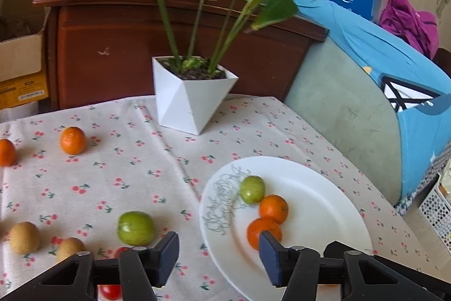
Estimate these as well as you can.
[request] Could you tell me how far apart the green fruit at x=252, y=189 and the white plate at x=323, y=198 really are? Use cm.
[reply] 11.2 cm
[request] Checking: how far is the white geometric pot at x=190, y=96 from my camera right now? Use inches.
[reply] 11.5 in
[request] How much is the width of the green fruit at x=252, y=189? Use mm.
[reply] 28 mm
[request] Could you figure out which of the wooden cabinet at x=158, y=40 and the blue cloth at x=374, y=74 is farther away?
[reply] the blue cloth
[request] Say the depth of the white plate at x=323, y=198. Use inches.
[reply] 12.2 in
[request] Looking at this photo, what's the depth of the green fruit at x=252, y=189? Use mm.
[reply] 259 mm
